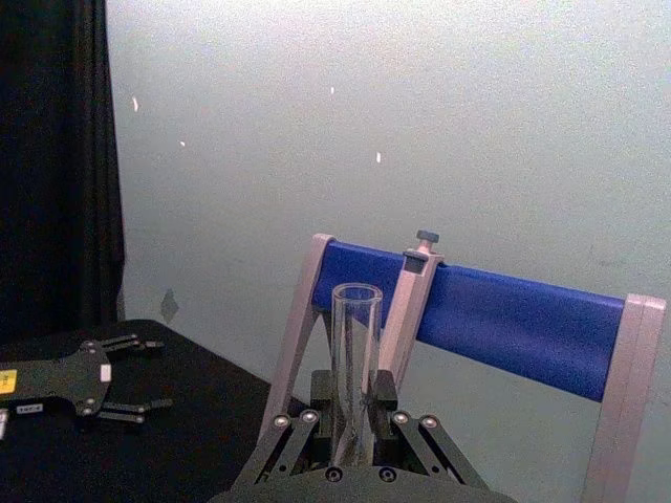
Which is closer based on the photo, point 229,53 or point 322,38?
point 322,38

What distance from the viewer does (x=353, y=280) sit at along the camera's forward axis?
398 mm

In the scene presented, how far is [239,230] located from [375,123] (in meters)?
0.305

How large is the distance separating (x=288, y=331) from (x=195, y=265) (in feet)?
1.373

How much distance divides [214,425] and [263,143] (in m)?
0.407

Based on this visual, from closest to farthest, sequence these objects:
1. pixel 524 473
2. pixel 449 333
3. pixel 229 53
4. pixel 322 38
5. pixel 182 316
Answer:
pixel 449 333 < pixel 524 473 < pixel 322 38 < pixel 229 53 < pixel 182 316

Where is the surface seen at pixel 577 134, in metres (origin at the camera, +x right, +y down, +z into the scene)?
(0.216, -0.104, 0.363)

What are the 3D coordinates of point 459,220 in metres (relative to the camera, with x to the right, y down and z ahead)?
(0.135, -0.033, 0.441)

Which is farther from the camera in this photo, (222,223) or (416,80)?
(222,223)

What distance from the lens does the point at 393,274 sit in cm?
37.1

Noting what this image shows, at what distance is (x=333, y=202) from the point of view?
552 mm

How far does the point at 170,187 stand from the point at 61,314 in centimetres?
42.1

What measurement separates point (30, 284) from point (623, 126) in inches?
41.24

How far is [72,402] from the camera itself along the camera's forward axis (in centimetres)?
34.7

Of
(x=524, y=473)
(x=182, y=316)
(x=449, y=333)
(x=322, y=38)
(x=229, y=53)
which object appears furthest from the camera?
(x=182, y=316)

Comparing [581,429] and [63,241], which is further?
[63,241]

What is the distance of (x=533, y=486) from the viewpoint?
417mm

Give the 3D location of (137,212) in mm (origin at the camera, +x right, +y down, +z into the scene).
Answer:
(-426, -86, 896)

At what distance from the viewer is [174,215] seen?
804 millimetres

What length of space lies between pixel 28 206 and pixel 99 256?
0.165 m

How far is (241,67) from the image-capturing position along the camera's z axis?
0.641m

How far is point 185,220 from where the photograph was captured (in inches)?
30.90

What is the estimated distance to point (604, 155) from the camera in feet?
1.153
